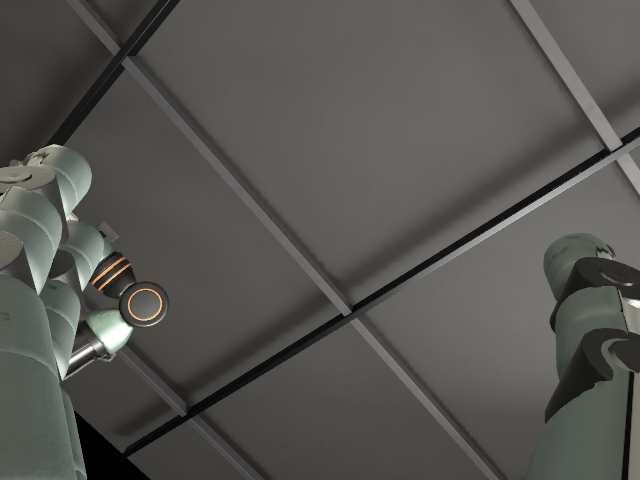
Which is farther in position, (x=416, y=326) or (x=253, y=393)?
(x=253, y=393)

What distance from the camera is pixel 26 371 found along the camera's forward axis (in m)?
0.053

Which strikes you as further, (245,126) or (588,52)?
(245,126)

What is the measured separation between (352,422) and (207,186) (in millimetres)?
835

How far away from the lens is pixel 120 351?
4.266 ft

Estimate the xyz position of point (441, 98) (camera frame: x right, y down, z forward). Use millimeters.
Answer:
(262, -305, 932)

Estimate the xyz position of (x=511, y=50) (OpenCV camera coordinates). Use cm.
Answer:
(38.6, -38.2, 87.2)

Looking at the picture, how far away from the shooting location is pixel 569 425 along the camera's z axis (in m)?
0.067

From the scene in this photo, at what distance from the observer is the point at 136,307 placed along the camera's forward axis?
0.625m

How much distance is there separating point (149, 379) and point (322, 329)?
59.4cm

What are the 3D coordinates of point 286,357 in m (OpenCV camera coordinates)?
(-0.091, 0.320, 1.177)

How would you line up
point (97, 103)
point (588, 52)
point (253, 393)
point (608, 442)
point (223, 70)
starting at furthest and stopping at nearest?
point (253, 393)
point (97, 103)
point (223, 70)
point (588, 52)
point (608, 442)

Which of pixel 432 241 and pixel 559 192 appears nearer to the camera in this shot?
pixel 559 192

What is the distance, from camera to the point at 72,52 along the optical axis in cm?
105.5

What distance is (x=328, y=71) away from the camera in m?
0.956

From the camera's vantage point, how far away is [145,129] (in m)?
1.096

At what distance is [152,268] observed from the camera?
126.2 cm

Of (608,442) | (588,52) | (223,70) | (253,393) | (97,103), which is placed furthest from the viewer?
(253,393)

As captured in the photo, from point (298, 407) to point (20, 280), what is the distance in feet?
4.569

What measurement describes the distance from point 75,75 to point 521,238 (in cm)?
115.7

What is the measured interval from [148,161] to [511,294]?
98.6 cm

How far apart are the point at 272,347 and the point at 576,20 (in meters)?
1.078

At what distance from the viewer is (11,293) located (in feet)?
0.210
